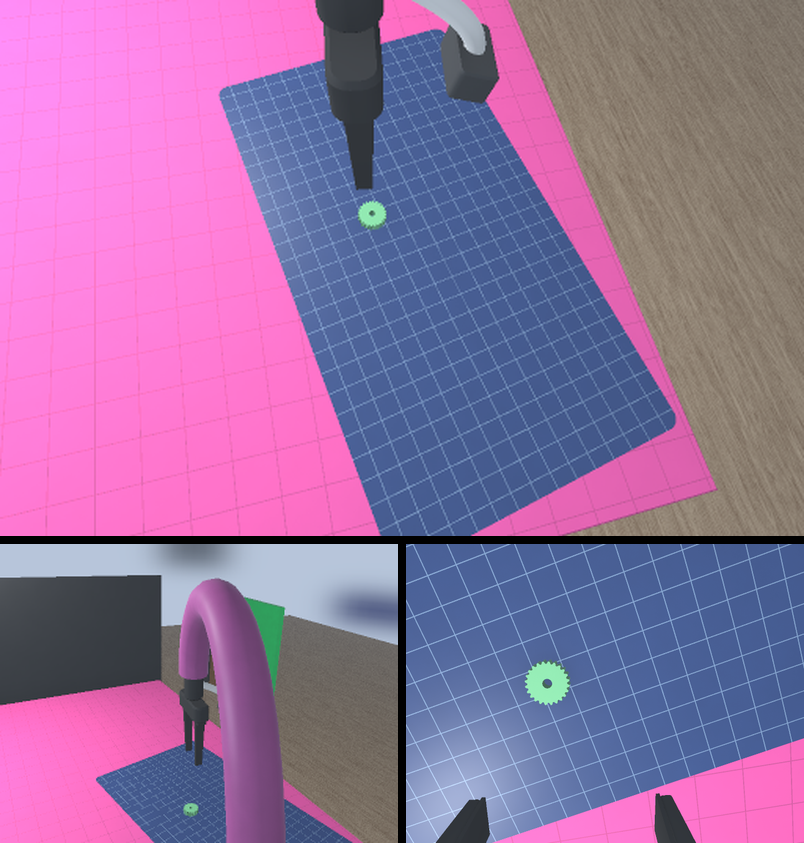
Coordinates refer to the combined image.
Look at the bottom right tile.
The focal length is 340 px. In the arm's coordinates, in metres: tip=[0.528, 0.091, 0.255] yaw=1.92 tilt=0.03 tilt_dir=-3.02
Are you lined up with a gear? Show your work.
Gear: at (544, 689)
Where the gripper would land: (585, 691)
Offset right in the image ≈ -0.034 m
Offset up in the image ≈ 0.006 m
Image right, in the arm's axes = (cos(yaw), sin(yaw)) = (cos(1.92), sin(1.92)) = (-0.342, 0.940)
Image up, in the arm's axes = (-sin(yaw), cos(yaw)) = (-0.940, -0.342)
Move = offset right × image right + offset up × image up = -0.034 × (-0.342, 0.940) + 0.006 × (-0.940, -0.342) = (0.006, -0.034) m
Target = tip + move = (0.528, 0.091) + (0.006, -0.034) = (0.534, 0.057) m
Distance to move = √(0.006² + (-0.034)²) = 0.035 m
Lined up (within 0.02 m)? 0.035 ≥ 0.02, so no
